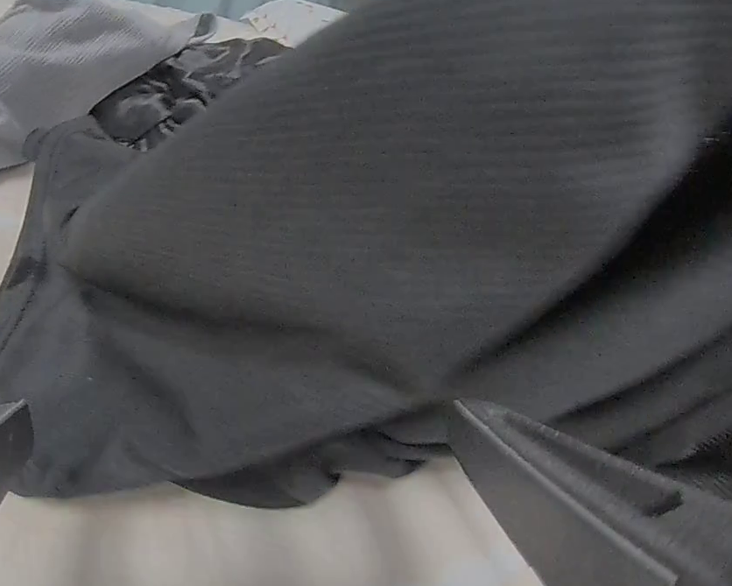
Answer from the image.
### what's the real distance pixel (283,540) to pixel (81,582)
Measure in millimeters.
The distance is about 73 mm.

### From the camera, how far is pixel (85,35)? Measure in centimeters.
Maybe 24 cm.

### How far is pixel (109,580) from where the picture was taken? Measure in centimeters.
Around 12 cm.

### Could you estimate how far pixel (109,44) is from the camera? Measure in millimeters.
254 mm from the camera.

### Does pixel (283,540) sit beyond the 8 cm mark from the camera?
Yes.

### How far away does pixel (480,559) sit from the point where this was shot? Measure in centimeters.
That's 19 cm.

